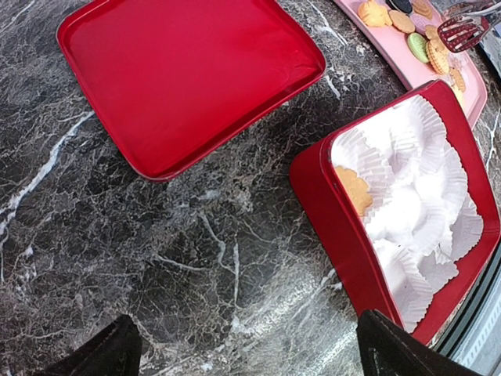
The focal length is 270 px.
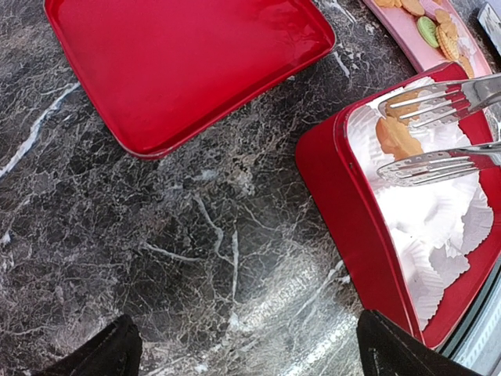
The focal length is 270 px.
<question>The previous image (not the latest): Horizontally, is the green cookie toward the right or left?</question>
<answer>Right.</answer>
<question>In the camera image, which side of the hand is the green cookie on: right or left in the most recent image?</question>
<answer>Right.</answer>
